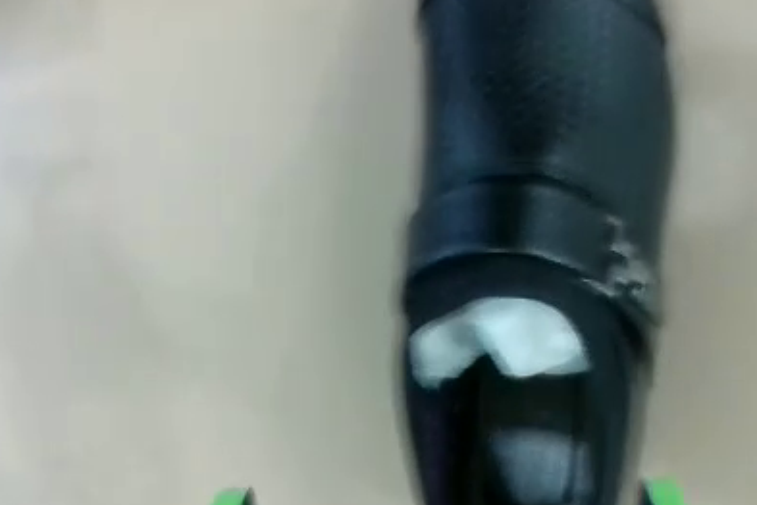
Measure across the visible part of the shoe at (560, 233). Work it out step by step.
Physical size ≈ 7.8 cm
Edge pixels: (408, 226), (662, 239)
Apparent size = sqrt((662 - 408)^2 + (239 - 226)^2) = 254 px
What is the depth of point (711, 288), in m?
0.253
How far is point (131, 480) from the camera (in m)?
0.358
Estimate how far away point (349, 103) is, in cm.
27.6
